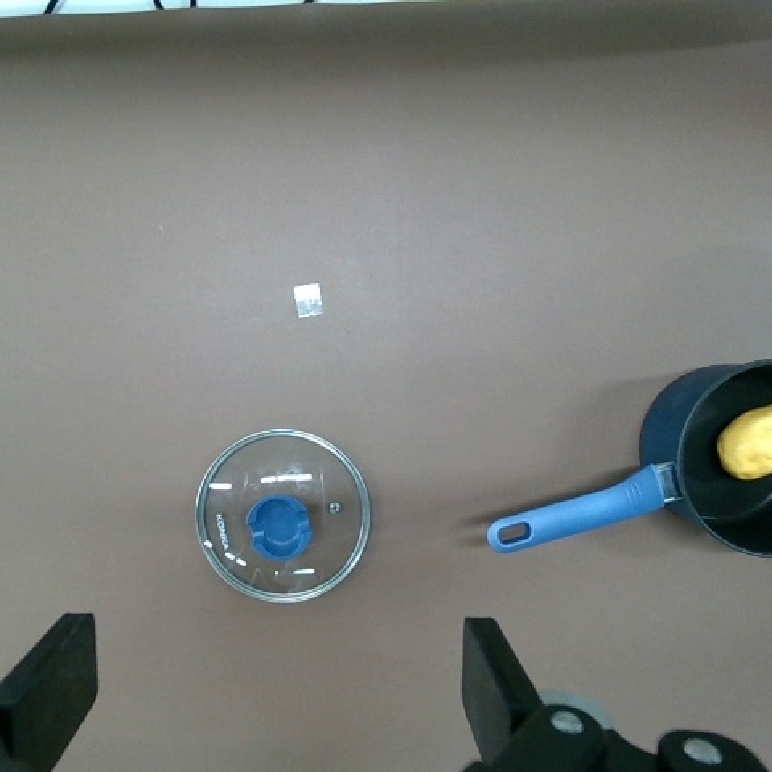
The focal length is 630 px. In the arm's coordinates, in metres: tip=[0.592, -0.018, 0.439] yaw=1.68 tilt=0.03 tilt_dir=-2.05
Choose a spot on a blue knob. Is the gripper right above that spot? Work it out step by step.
Blue knob: at (279, 518)
Spot straight below the gripper: (324, 423)
Gap right in the image ≈ -0.043 m
Gap up in the image ≈ -0.083 m
Image right, in the arm's axes = (cos(yaw), sin(yaw)) = (cos(1.68), sin(1.68)) = (-0.109, 0.994)
Image up, in the arm's axes = (-sin(yaw), cos(yaw)) = (-0.994, -0.109)
Move = gap right × image right + gap up × image up = -0.043 × (-0.109, 0.994) + (-0.083) × (-0.994, -0.109) = (0.087, -0.034) m
Goal = tip + move = (0.592, -0.018) + (0.087, -0.034) = (0.679, -0.052) m
Distance to move = √(0.087² + (-0.034)²) = 0.093 m
Lined up (within 0.02 m)? 0.093 ≥ 0.02, so no
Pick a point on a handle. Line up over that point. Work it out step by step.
Handle: at (632, 497)
Spot straight below the gripper: (324, 423)
Gap right in the image ≈ 0.259 m
Gap up in the image ≈ -0.057 m
Image right, in the arm's axes = (cos(yaw), sin(yaw)) = (cos(1.68), sin(1.68)) = (-0.109, 0.994)
Image up, in the arm's axes = (-sin(yaw), cos(yaw)) = (-0.994, -0.109)
Move = gap right × image right + gap up × image up = 0.259 × (-0.109, 0.994) + (-0.057) × (-0.994, -0.109) = (0.028, 0.264) m
Goal = tip + move = (0.592, -0.018) + (0.028, 0.264) = (0.620, 0.246) m
Distance to move = √(0.028² + 0.264²) = 0.265 m
Already lined up (within 0.02 m)? 0.265 ≥ 0.02, so no
